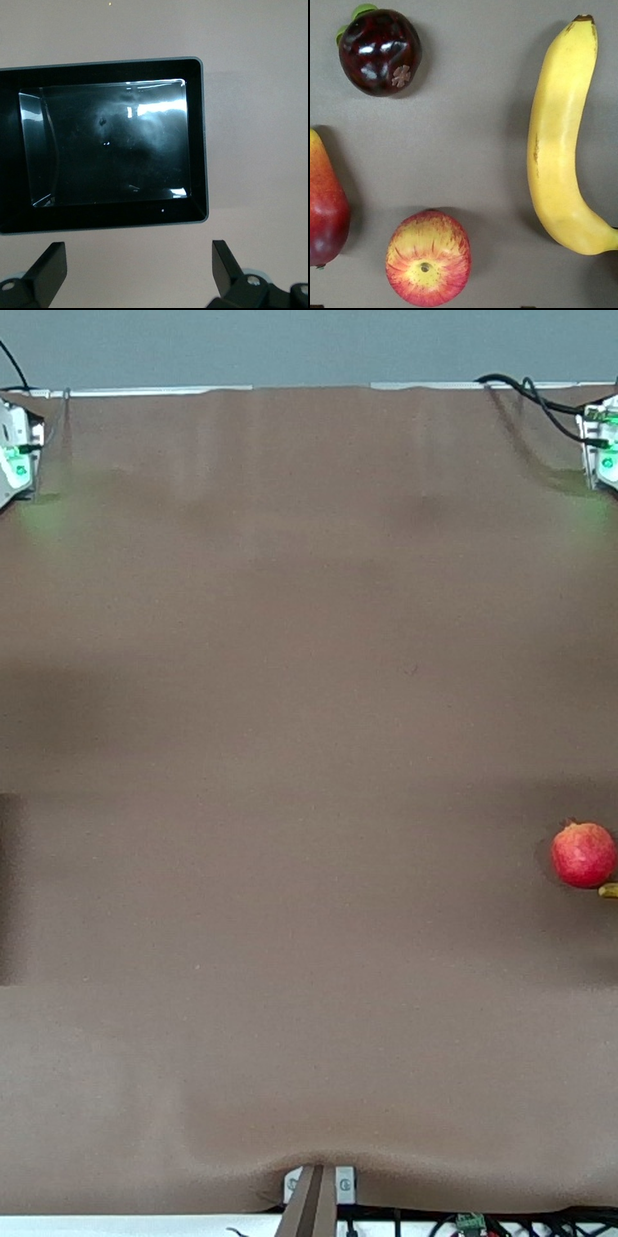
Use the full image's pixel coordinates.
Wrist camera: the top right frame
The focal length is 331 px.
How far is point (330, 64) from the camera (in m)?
0.280
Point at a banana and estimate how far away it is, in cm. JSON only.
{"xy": [561, 145], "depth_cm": 24.2}
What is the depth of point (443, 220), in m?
0.268
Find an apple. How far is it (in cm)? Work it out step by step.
Pixel: (428, 258)
Edge pixels: (428, 210), (428, 307)
Span in pixels = 307 − 210 = 97 px
True span ≈ 7.8 cm
Depth = focal length × true span ÷ span in pixels = 331 × 7.8 ÷ 97 = 26.6 cm
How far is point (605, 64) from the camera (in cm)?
25.8
